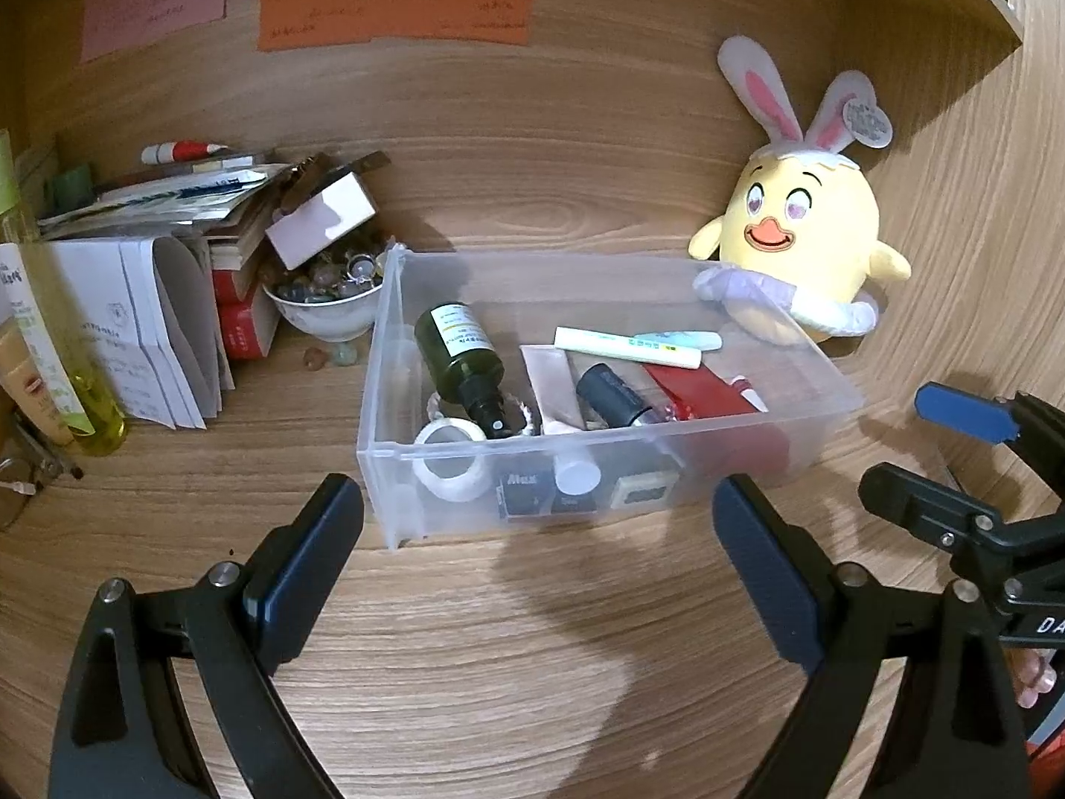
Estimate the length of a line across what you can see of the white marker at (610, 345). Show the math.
True size ≈ 10.8 cm
Opposite edges: (554, 337), (701, 360)
Apparent size = sqrt((701 - 554)^2 + (360 - 337)^2) = 149 px
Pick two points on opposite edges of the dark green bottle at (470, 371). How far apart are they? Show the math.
True size ≈ 4.0 cm
Opposite edges: (436, 389), (499, 358)
Apparent size = sqrt((499 - 436)^2 + (389 - 358)^2) = 70 px
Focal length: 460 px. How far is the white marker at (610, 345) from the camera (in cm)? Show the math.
Distance = focal length * true size / apparent size = 460 * 10.8 / 149 = 33.3 cm
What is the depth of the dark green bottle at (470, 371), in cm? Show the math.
Distance = focal length * true size / apparent size = 460 * 4.0 / 70 = 26.3 cm
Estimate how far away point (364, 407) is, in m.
0.172
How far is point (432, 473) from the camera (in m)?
0.170
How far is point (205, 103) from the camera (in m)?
0.244
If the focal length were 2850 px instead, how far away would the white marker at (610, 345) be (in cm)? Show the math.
Distance = focal length * true size / apparent size = 2850 * 10.8 / 149 = 206.6 cm
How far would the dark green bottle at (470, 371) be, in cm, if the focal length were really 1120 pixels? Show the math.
Distance = focal length * true size / apparent size = 1120 * 4.0 / 70 = 64.0 cm
